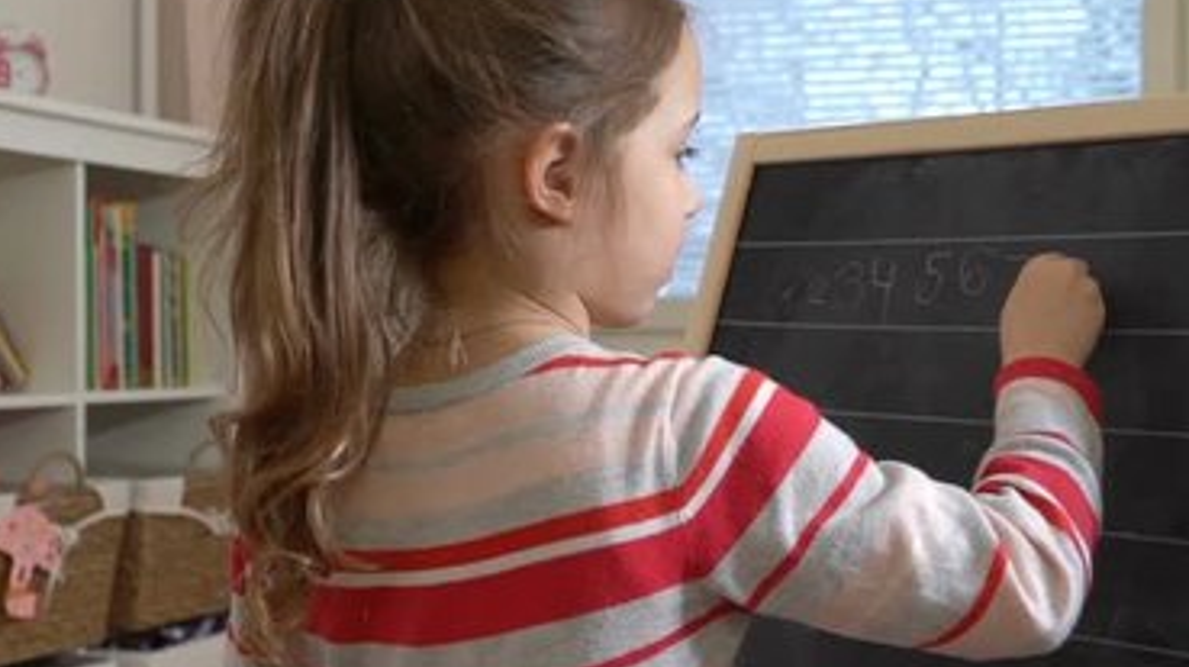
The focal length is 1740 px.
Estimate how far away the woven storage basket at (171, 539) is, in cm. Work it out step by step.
Edge pixels: (192, 450), (183, 623)
Physical size ≈ 28.6 cm
Apparent size = √((192 - 183)² + (623 - 450)²) = 173 px
Distance from the camera = focal length × physical size / apparent size = 1740 × 28.6 / 173 = 287.7 cm
